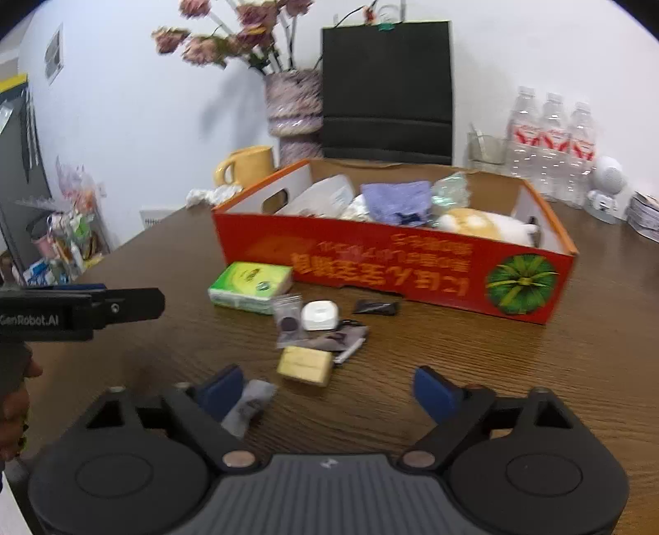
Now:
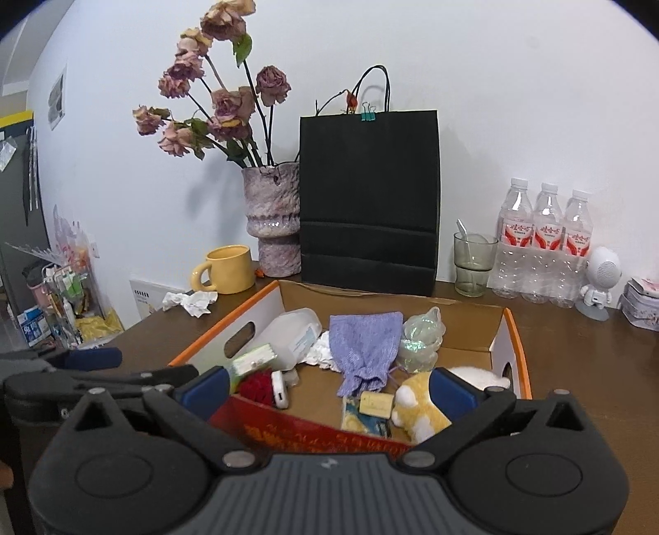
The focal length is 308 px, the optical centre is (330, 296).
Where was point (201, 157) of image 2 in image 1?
[223, 67]
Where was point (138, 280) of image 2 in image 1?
[148, 209]
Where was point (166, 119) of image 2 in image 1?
[186, 38]
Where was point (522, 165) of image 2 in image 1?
[528, 77]
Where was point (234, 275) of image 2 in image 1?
[258, 169]
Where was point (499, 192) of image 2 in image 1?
[507, 100]
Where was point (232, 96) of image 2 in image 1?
[257, 8]
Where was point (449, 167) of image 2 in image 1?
[461, 75]
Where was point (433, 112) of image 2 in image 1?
[446, 23]
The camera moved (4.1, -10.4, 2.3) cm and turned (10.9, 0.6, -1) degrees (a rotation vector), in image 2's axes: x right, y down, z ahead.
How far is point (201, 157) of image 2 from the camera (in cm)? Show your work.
Same point in image 1: (223, 67)
Lens distortion: too large to triangulate
Estimated depth ≈ 53.4 cm
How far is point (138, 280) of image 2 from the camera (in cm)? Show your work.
Same point in image 1: (148, 209)
Lens distortion: too large to triangulate
Estimated depth ≈ 114.2 cm
